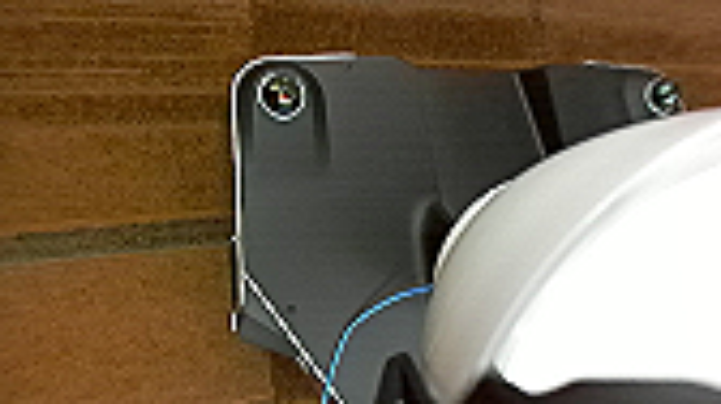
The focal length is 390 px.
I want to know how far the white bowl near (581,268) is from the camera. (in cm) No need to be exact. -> Approx. 14cm
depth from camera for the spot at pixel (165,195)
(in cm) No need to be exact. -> Approx. 66cm
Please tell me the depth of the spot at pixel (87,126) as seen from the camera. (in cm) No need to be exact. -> Approx. 65cm
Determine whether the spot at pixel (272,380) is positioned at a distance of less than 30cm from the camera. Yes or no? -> No
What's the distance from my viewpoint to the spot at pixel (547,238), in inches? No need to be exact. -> Approx. 4in
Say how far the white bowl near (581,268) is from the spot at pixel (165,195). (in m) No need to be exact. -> Approx. 0.66m
